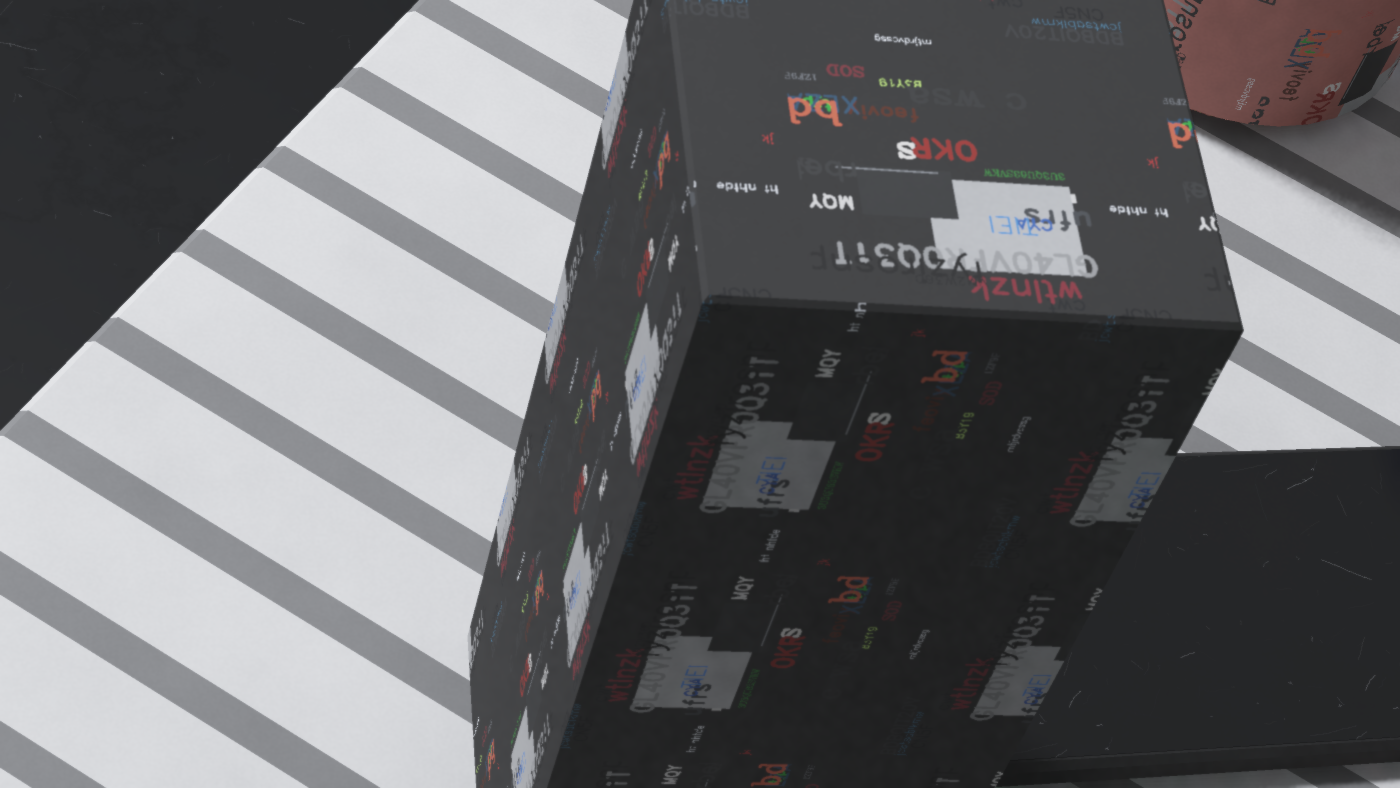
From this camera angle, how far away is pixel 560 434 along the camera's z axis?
0.51m

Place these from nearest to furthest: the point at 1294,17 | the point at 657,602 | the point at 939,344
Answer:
the point at 939,344 → the point at 657,602 → the point at 1294,17

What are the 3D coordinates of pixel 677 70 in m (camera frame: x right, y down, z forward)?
(-0.003, -0.045, 0.433)

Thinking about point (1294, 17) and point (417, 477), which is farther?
point (1294, 17)

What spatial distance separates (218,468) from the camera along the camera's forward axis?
617 millimetres

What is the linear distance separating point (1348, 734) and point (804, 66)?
244 mm

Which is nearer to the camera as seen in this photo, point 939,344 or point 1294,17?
point 939,344

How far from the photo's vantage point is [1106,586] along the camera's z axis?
24.90 inches

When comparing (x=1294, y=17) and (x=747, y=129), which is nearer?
(x=747, y=129)

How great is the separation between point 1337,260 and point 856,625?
270 millimetres

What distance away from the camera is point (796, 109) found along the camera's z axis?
43.3 cm

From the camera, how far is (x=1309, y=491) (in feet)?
2.16

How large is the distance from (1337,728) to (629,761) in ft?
0.59

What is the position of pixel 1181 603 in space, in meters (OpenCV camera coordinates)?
(0.097, 0.042, 0.634)

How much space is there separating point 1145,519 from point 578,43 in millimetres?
169

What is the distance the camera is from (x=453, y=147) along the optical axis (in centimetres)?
67.9

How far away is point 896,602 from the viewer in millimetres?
474

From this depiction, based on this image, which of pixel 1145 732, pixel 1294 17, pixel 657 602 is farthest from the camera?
pixel 1294 17

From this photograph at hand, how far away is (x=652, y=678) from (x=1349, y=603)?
0.21 meters

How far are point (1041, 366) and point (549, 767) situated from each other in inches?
4.89

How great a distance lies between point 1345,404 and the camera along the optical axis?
68.6cm

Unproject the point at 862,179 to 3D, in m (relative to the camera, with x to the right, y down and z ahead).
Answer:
(0.022, -0.029, 0.427)

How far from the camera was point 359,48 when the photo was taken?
197.1cm
